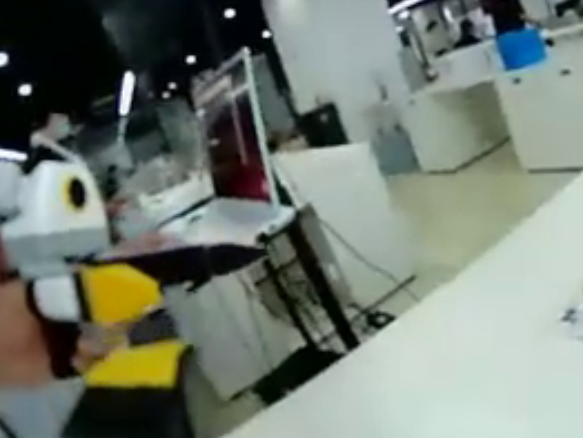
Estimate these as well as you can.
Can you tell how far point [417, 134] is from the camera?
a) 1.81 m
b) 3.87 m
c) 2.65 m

b

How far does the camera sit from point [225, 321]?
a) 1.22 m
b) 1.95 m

b

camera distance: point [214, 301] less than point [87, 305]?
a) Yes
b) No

b

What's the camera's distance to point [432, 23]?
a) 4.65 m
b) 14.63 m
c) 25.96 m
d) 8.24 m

a

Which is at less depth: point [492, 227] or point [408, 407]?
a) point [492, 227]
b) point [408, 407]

b

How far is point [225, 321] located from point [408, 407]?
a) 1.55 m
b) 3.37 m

a

